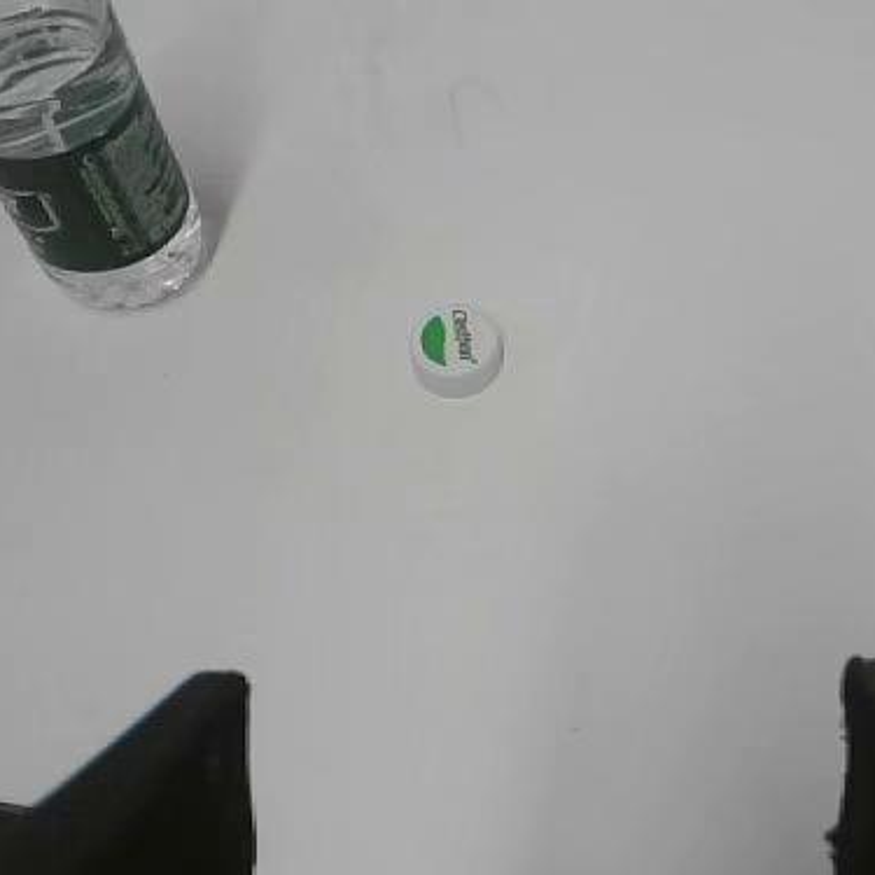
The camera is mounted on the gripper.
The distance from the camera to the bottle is 32.8 centimeters.
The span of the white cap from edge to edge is 3.0 centimeters.
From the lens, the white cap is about 38.3 centimeters away.
